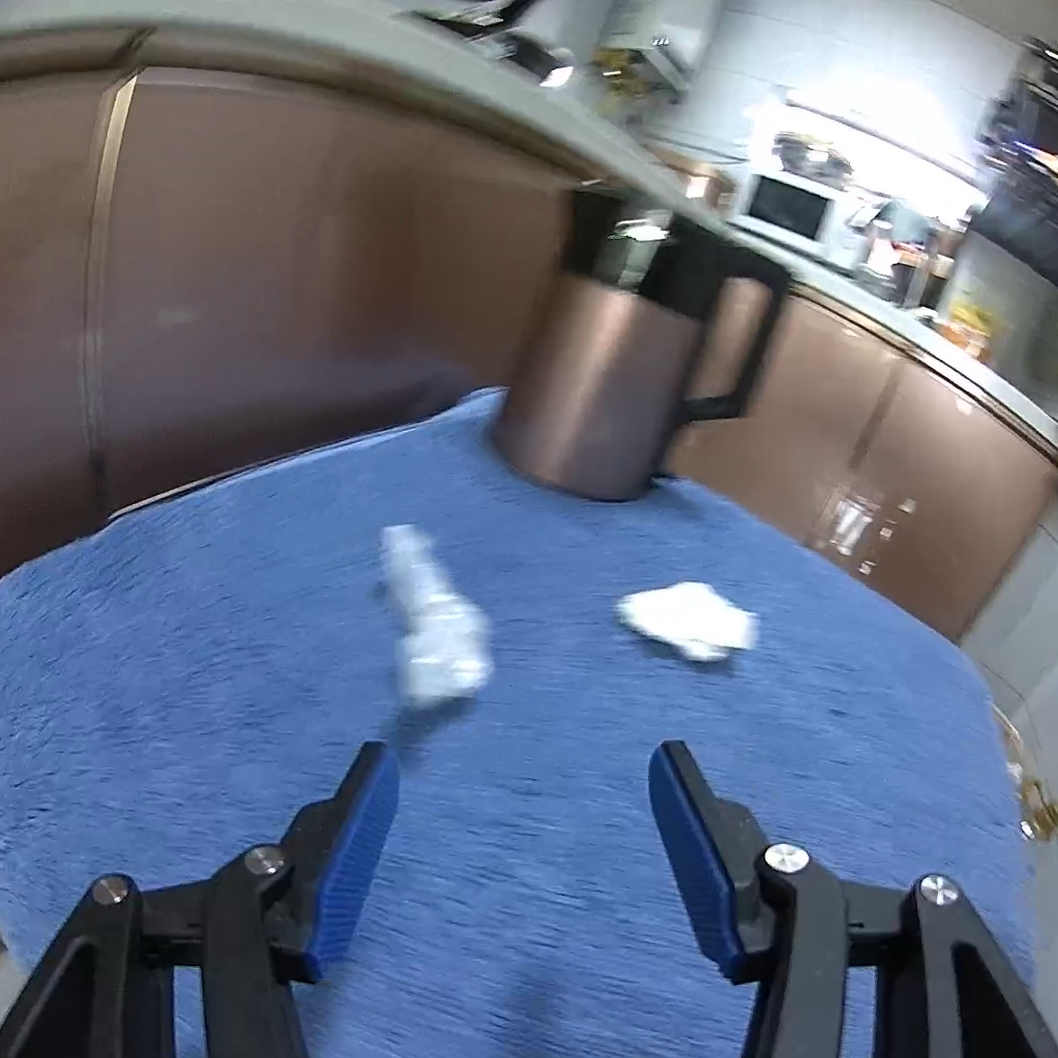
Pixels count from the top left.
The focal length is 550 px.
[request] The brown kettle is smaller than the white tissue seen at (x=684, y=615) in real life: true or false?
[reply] false
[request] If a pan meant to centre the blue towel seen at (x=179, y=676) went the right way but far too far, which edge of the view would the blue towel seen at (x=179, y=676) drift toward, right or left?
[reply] right
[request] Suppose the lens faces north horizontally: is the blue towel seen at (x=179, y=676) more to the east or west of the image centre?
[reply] west
